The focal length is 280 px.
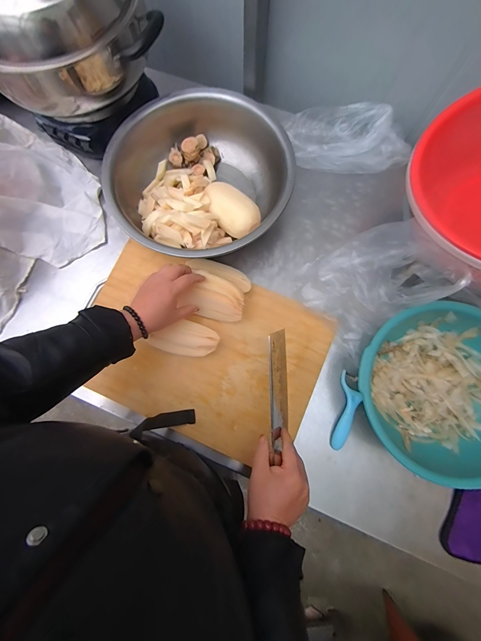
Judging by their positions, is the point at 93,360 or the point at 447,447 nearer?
the point at 93,360

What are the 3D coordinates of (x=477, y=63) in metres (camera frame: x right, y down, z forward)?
(0.462, -0.501, 0.547)

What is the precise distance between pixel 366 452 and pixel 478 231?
1.476 feet

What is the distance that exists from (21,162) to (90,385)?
528 millimetres

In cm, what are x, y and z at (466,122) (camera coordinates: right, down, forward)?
(40.8, -35.6, 50.5)

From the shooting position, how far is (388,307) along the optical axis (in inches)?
18.05

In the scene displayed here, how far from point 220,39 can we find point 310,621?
6.375ft

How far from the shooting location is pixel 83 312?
17.20 inches

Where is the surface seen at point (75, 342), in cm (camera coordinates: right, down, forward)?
(-23.1, 3.0, 39.2)

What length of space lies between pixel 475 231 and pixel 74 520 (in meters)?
0.683

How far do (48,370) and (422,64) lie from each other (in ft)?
2.997

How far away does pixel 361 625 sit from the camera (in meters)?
1.179

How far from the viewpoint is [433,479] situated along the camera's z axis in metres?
0.424

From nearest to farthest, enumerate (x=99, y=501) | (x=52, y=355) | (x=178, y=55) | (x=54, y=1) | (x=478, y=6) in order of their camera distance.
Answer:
(x=99, y=501)
(x=52, y=355)
(x=54, y=1)
(x=478, y=6)
(x=178, y=55)

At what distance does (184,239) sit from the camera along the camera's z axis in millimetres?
559

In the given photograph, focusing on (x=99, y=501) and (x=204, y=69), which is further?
(x=204, y=69)

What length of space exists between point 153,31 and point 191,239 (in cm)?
33.7

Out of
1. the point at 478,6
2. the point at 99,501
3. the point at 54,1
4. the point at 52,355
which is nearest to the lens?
the point at 99,501

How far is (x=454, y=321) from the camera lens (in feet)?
1.644

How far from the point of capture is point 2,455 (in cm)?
21.6

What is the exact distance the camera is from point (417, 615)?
1.128 meters

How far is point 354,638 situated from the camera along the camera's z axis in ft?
3.838
